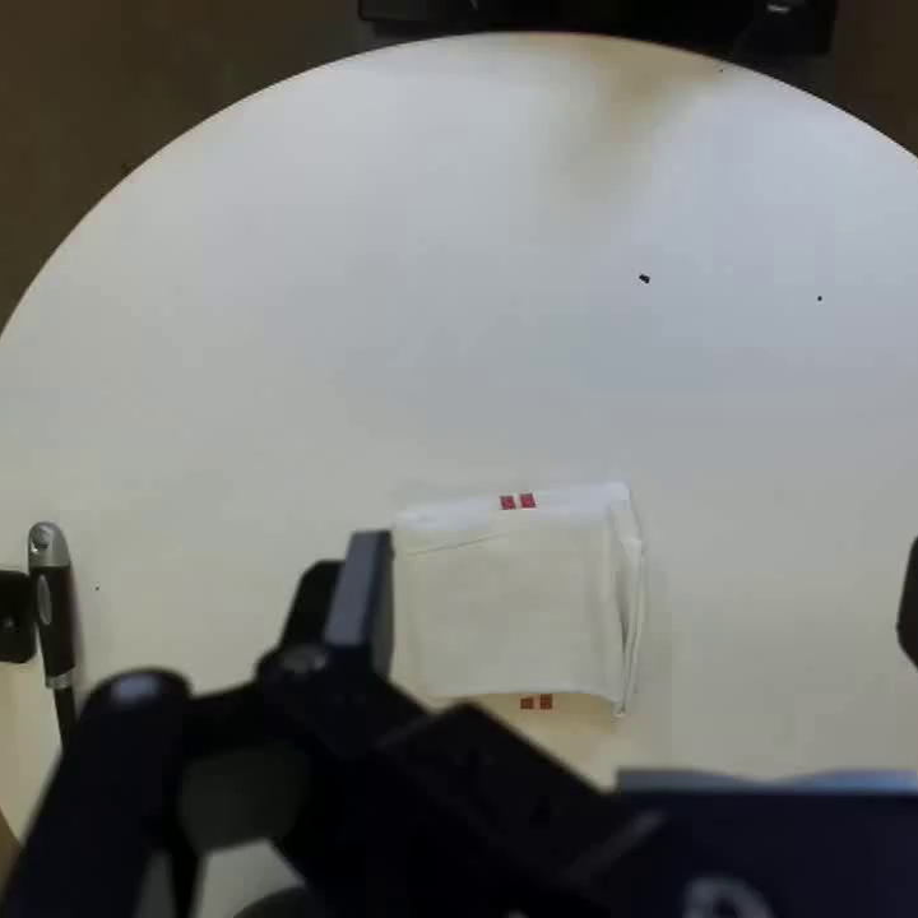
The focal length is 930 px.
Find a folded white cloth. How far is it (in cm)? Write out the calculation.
Position in the image: (508, 606)
Opposite edges: (517, 695), (518, 497)
Size in the image = √((518 − 517)² + (695 − 497)²) = 198 px
True size ≈ 15.3 cm
Distance = focal length × true size ÷ size in the image = 930 × 15.3 ÷ 198 = 71.9 cm
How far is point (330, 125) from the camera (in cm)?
63.7
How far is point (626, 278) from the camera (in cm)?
64.4
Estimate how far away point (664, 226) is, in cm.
63.4
